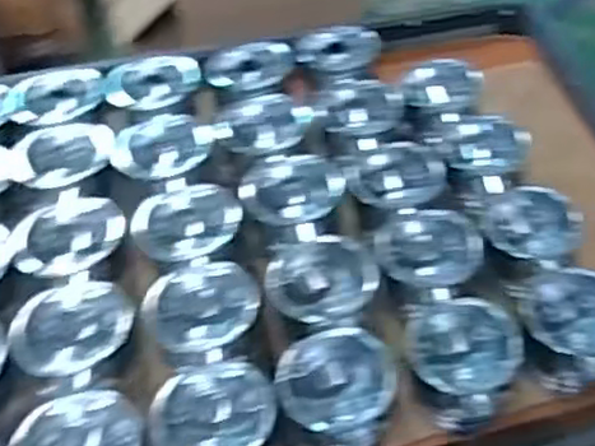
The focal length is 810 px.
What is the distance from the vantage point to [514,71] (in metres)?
1.289

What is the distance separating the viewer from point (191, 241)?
96.9 centimetres

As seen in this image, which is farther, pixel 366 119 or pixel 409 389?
pixel 366 119

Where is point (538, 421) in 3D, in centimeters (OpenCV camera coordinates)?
(27.2, 22.2, 90.2)

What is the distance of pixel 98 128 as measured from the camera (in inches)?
43.14

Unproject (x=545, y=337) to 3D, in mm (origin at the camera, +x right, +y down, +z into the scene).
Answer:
(268, 123, 857)

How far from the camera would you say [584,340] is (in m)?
0.861

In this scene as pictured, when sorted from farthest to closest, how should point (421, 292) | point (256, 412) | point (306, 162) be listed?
1. point (306, 162)
2. point (421, 292)
3. point (256, 412)

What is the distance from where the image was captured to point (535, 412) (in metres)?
0.893

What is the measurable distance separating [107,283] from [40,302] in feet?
0.235

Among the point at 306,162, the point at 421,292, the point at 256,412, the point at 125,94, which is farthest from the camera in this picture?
the point at 125,94

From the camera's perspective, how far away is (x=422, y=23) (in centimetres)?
130.9

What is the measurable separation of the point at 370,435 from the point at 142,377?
0.830 ft

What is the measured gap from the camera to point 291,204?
102.4 centimetres

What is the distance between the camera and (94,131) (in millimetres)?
1089

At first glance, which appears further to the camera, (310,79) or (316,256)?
(310,79)

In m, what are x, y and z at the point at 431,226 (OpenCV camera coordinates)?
(0.160, 0.003, 0.950)

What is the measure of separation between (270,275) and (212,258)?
0.290 feet

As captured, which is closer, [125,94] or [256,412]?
[256,412]

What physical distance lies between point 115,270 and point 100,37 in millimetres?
1562

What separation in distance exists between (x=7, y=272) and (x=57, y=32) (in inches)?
57.65

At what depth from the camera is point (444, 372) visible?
2.773ft

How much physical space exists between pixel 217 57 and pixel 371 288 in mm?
472
